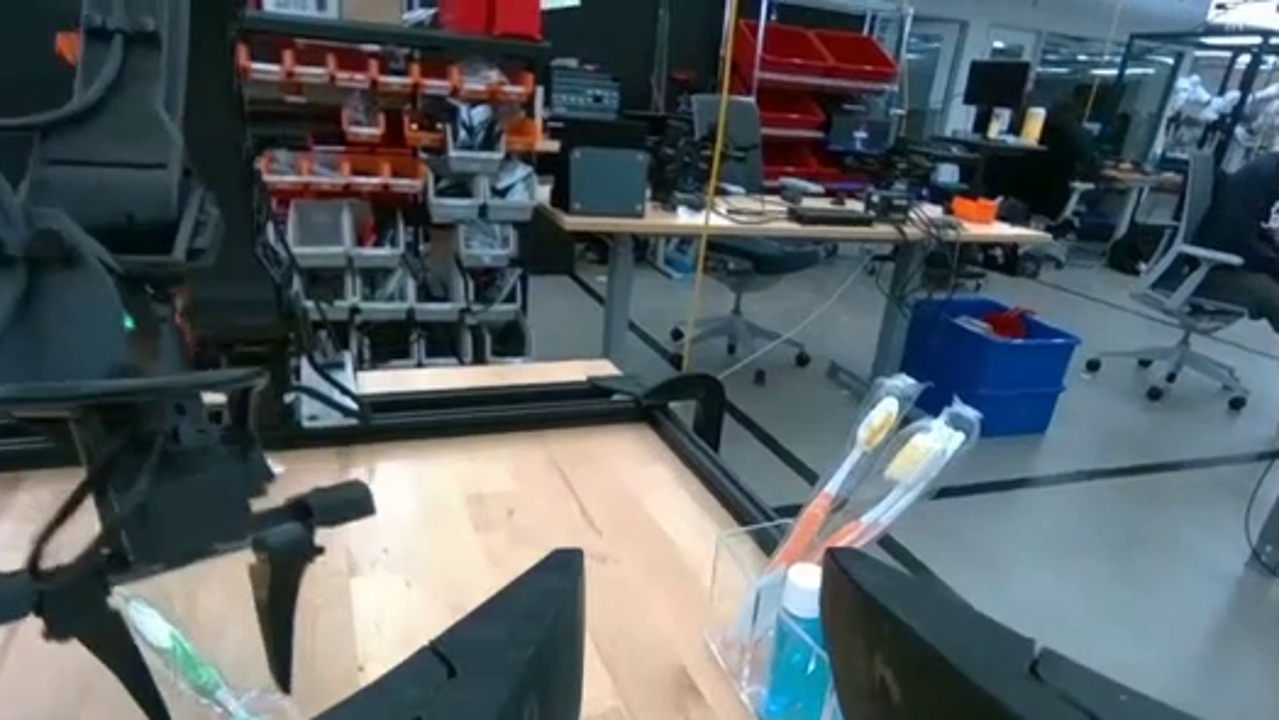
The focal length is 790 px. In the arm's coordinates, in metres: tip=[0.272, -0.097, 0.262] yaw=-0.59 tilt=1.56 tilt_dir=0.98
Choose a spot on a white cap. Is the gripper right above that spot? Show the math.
White cap: at (799, 596)
Going straight down, the gripper lands: below the picture
Error right in the picture ≈ 0.090 m
Error up in the picture ≈ 0.263 m
Picture right, in the arm's axes = (cos(yaw), sin(yaw)) = (cos(-0.59), sin(-0.59)) = (0.831, -0.556)
Picture up, in the arm's axes = (-sin(yaw), cos(yaw)) = (0.556, 0.831)
Move = error right * picture right + error up * picture up = 0.090 * (0.831, -0.556) + 0.263 * (0.556, 0.831) = (0.221, 0.169) m
Goal = tip + move = (0.272, -0.097) + (0.221, 0.169) = (0.493, 0.072) m
Length of the move = sqrt(0.221^2 + 0.169^2) = 0.278 m
Lined up (within 0.02 m)? 0.278 >= 0.02, so no
